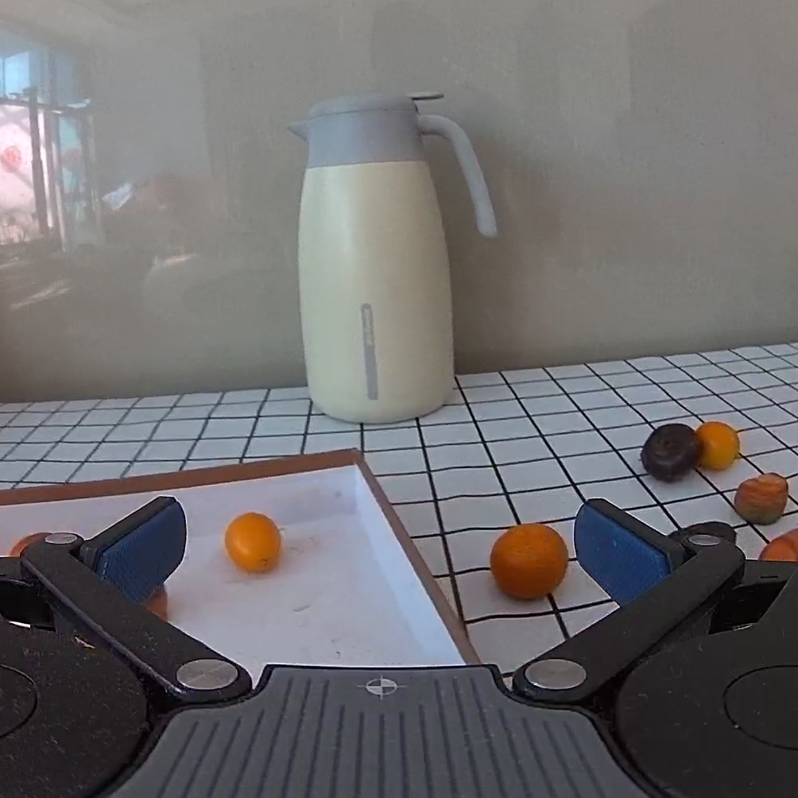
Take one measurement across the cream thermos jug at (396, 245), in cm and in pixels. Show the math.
Actual size ≈ 27.0 cm
Endpoints: (388, 95), (407, 418)
Size in pixels = √((407 - 388)² + (418 - 95)²) = 324 px
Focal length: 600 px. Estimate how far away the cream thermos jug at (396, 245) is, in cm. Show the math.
Distance from the camera = focal length · actual size / size in pixels = 600 · 27.0 / 324 = 50.0 cm
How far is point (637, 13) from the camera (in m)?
0.537
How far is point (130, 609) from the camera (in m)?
0.073
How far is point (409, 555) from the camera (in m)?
0.258
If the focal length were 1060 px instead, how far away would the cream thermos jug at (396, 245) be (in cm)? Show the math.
Distance from the camera = focal length · actual size / size in pixels = 1060 · 27.0 / 324 = 88.3 cm
